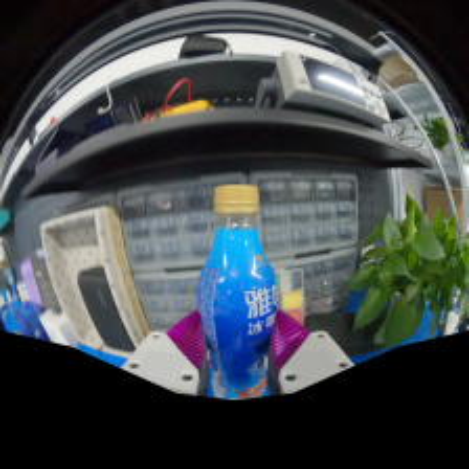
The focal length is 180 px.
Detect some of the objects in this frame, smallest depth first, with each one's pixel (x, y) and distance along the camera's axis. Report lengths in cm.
yellow multimeter: [193, 105], 23.4 cm
black rectangular device: [93, 283], 26.5 cm
black shelf: [216, 137], 27.2 cm
clear plastic drawer cabinet: [164, 225], 35.5 cm
clear plastic drawer cabinet: [300, 212], 37.6 cm
clear plastic drawer cabinet: [166, 298], 38.4 cm
clear plastic drawer cabinet: [325, 277], 41.2 cm

